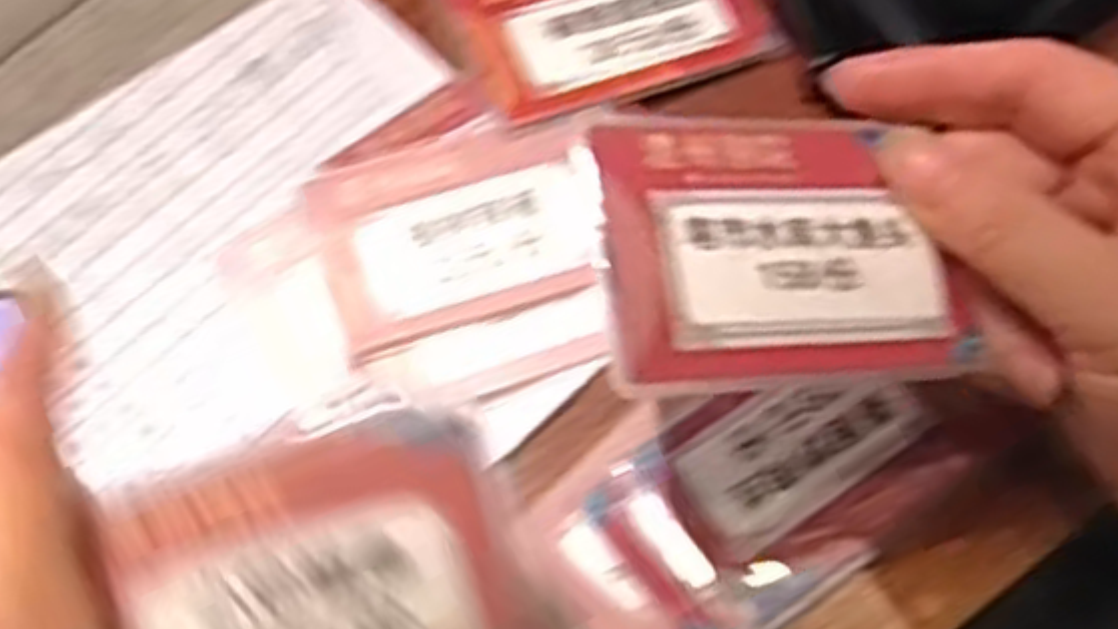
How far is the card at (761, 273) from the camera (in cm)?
27.9
